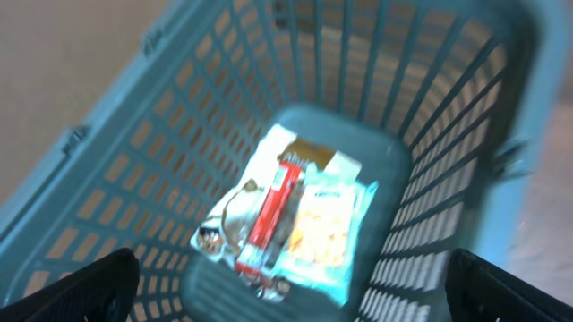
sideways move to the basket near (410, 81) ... 6 inches right
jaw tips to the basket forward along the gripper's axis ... 11 inches
